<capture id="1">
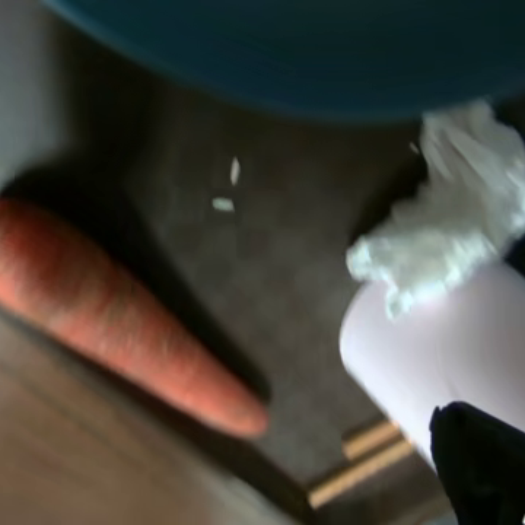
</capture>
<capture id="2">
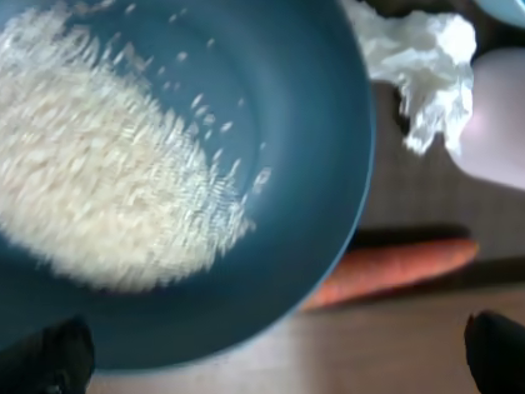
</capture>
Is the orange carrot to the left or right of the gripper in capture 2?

Right

